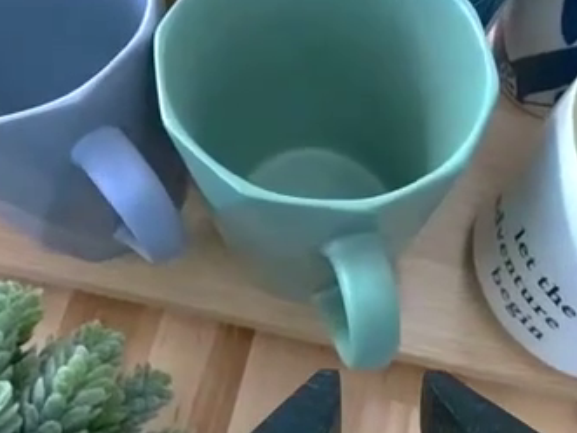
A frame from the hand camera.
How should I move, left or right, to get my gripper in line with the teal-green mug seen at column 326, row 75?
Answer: left
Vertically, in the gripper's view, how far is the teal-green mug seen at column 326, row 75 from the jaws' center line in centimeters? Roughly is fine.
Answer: 6 cm up
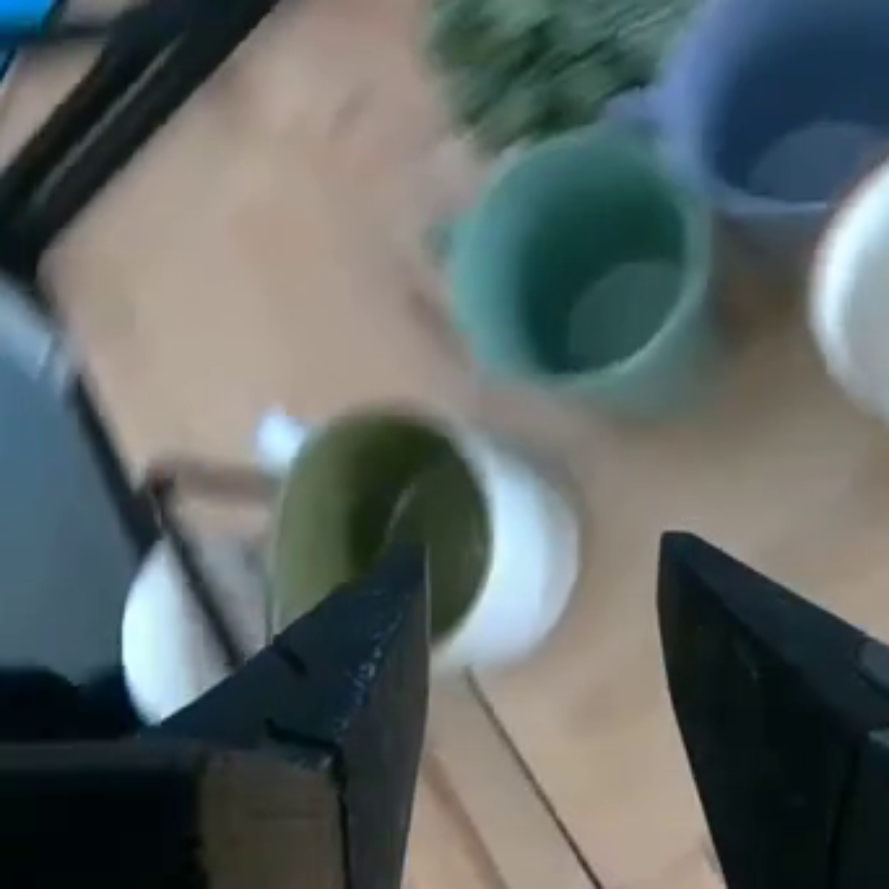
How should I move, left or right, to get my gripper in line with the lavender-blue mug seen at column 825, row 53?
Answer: right
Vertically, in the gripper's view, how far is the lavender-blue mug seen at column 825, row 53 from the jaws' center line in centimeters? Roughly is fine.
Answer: 8 cm up
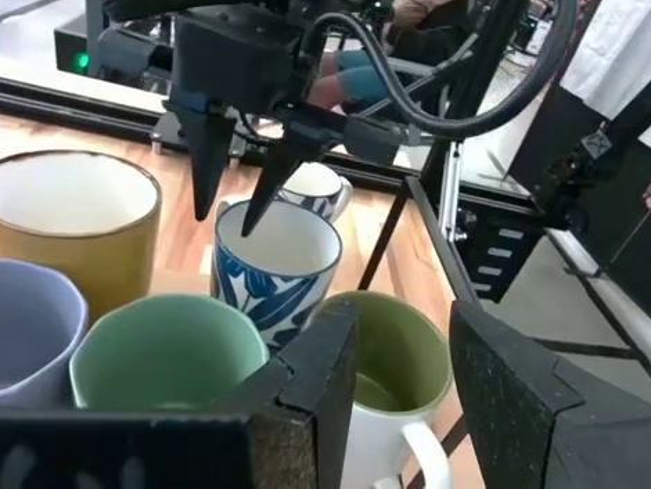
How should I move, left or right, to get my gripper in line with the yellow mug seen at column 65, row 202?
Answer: left
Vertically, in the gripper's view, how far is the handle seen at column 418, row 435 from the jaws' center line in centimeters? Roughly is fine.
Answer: 12 cm down
